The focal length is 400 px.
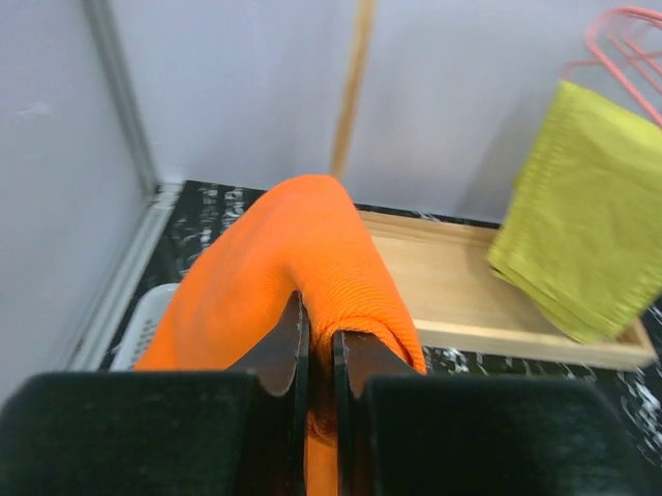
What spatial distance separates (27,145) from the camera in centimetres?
48.3

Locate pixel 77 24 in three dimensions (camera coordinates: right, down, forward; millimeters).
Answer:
(-347, -309, 542)

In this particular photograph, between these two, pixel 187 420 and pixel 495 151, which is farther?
pixel 495 151

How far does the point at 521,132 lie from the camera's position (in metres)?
0.692

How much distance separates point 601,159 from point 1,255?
0.740 meters

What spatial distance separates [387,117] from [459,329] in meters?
0.369

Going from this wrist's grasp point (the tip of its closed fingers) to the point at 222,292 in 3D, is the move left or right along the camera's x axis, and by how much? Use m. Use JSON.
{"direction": "left", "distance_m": 0.043}

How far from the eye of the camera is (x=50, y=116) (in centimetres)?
51.4

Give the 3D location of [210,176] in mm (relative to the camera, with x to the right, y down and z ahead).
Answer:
(-248, -153, 816)

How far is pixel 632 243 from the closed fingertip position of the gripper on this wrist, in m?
0.504

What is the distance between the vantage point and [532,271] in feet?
2.083

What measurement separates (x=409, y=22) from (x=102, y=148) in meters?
0.510

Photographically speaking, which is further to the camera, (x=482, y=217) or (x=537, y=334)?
(x=482, y=217)

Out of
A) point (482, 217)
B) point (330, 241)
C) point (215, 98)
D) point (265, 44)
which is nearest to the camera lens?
point (330, 241)

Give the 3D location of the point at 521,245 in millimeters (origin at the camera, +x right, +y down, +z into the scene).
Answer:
(306, -10, 648)

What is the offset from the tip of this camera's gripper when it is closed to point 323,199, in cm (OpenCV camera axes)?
(-0.2, -4.1, 2.0)

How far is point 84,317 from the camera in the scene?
0.644 metres

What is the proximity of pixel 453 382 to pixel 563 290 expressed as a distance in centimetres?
64.9

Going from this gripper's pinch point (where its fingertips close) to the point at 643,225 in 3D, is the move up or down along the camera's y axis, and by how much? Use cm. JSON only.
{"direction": "up", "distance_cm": 5.0}

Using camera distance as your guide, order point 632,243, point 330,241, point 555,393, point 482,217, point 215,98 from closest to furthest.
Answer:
point 555,393, point 330,241, point 632,243, point 215,98, point 482,217

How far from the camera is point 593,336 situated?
0.594 meters

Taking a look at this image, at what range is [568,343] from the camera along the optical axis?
2.045 ft

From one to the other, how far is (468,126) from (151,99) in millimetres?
547

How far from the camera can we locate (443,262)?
76.0 centimetres

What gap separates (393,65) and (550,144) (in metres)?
0.259

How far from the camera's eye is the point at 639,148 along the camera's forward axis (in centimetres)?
46.0

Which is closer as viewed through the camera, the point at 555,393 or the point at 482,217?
the point at 555,393
